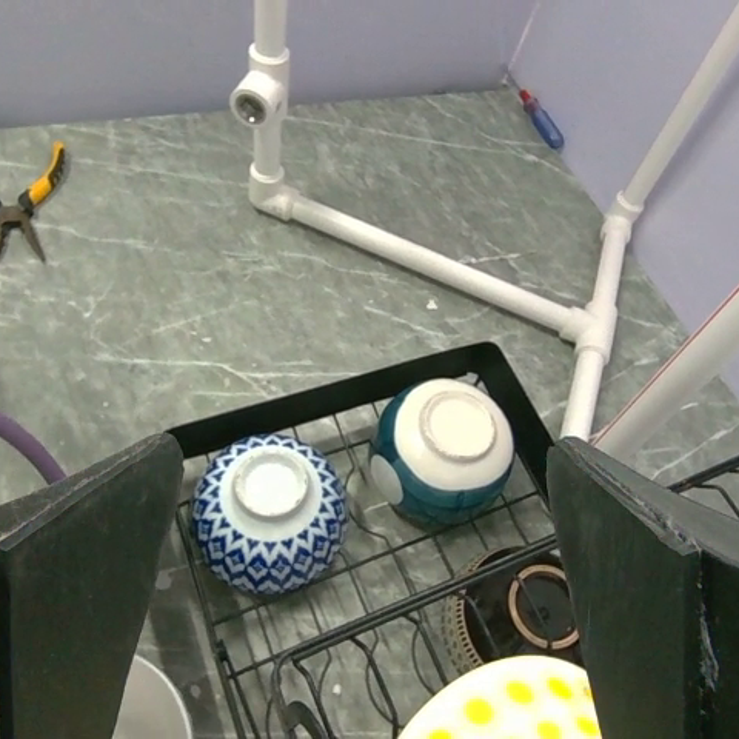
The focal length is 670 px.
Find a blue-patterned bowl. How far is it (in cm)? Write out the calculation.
Location: (270, 491)
Edges: (269, 434), (269, 595)
Span in the image = 595 - 434 = 161 px
Real span ≈ 10.9 cm
Distance from the camera = focal length * real span / span in the image = 670 * 10.9 / 161 = 45.4 cm
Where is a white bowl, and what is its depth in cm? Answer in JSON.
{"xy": [157, 692], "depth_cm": 40.7}
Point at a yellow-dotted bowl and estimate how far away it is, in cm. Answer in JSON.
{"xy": [524, 696], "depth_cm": 22.5}
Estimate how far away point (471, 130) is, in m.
0.846
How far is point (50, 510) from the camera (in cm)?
9.6
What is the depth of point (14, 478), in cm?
49.7
